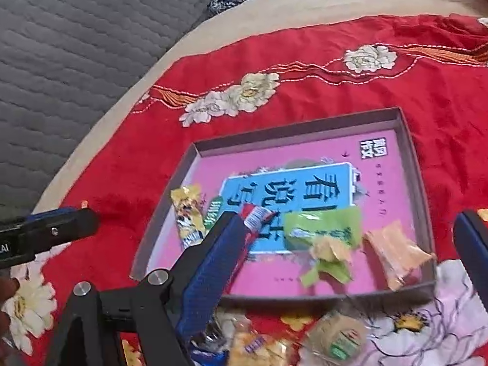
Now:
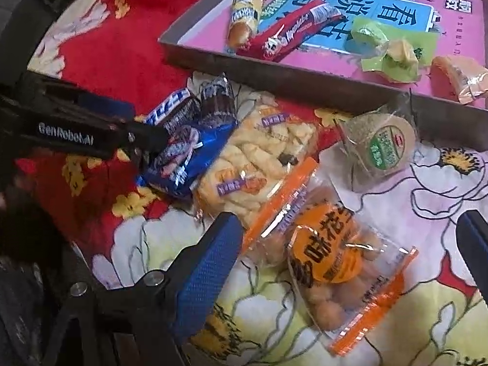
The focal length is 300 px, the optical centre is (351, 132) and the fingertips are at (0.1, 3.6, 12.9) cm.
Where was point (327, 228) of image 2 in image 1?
out of view
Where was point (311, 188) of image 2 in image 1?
out of view
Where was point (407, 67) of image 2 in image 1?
[340, 264]
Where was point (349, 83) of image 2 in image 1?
[297, 301]
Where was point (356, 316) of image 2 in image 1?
out of view
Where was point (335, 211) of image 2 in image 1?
out of view
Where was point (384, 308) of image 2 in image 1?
out of view
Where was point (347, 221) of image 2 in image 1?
out of view
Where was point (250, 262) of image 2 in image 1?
out of view
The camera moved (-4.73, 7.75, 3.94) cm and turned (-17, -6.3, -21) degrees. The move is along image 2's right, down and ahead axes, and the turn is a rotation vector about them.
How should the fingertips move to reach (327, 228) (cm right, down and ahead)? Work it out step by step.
In image 1: out of view, so can't triangulate
Depth by eye: about 13.8 cm
Right of the camera: about -1.1 cm
Down from the camera: about 4.6 cm
From the fingertips = (right, down, depth) - fingertips = (-1.1, 4.6, 13.8) - (0.1, 3.6, 12.9) = (-1.2, 1.0, 0.9) cm
Would the fingertips close on that exact spot? maybe
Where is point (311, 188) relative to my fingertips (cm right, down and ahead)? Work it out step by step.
In image 1: out of view, so can't triangulate
Depth by eye: about 16.0 cm
Right of the camera = (x - centre x) * depth / focal length = (311 - 351) * 16.0 / 300 = -2.1 cm
Down from the camera = (y - centre y) * depth / focal length = (188 - 132) * 16.0 / 300 = 3.0 cm
From the fingertips = (right, down, depth) - fingertips = (-2.1, 3.0, 16.0) - (0.1, 3.6, 12.9) = (-2.2, -0.6, 3.1) cm
Would the fingertips close on that exact spot? no
